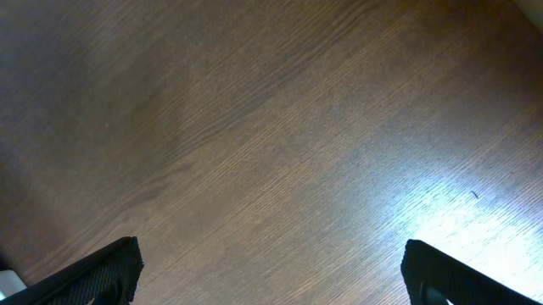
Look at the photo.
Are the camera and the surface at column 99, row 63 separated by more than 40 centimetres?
nope
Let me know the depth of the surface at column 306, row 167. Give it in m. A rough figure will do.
around 0.30 metres
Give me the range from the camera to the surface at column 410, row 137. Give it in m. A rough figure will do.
around 0.29 metres
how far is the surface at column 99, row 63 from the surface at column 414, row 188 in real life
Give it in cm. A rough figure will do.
around 38 centimetres
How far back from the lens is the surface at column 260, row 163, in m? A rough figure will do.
around 0.30 metres
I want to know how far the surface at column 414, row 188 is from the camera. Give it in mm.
around 294 millimetres
